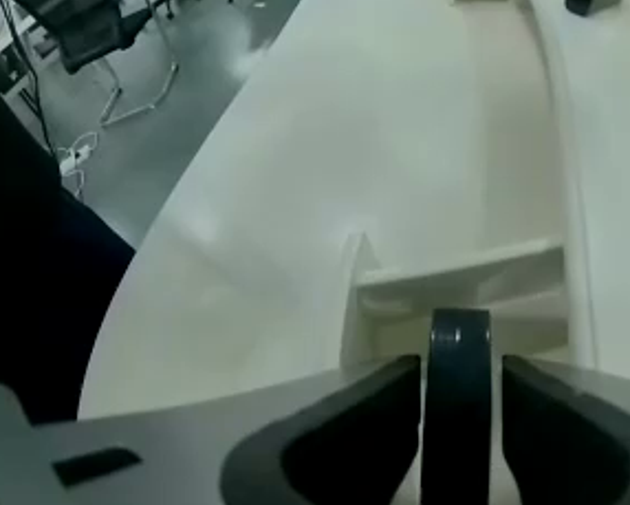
### What's the range from the camera to point (351, 7)?
About 40.2cm

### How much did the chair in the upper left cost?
Can't tell from the photo.

### From the camera's point of view, is point (241, 58) more than 120cm away? Return a boolean.
True

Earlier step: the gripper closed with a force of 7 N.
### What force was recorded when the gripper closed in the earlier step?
The recorded gripper force was 7 N.

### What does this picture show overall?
A gripper with dark jaws is positioned around a dark upright object above a smooth white surface with a recess, with a grey floor and a dark chair off to the upper left.

### depth from camera for point (441, 54)
About 29.2cm

### So how far is the point at (395, 124) from point (263, 287)?
About 16.1cm

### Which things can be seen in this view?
Dark gripper jaws, a dark upright object, a white surface with a recess, a chair, white cables and a grey floor.

